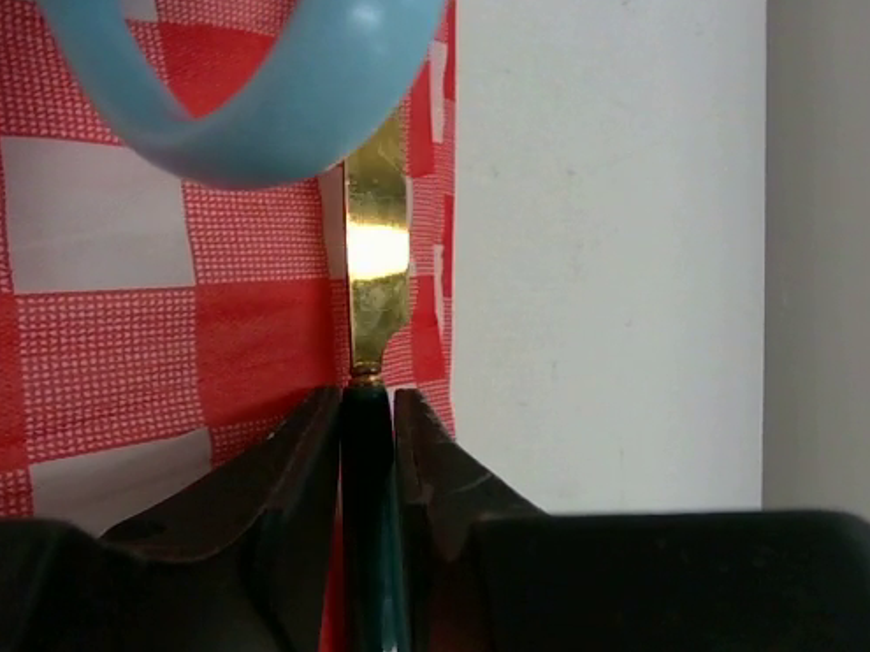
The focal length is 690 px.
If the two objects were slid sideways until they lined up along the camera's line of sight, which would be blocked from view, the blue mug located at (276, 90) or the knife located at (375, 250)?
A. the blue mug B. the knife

B.

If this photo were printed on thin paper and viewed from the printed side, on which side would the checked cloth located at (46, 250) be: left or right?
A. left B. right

A.

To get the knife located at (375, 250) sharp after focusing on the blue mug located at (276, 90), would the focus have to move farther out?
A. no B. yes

B.

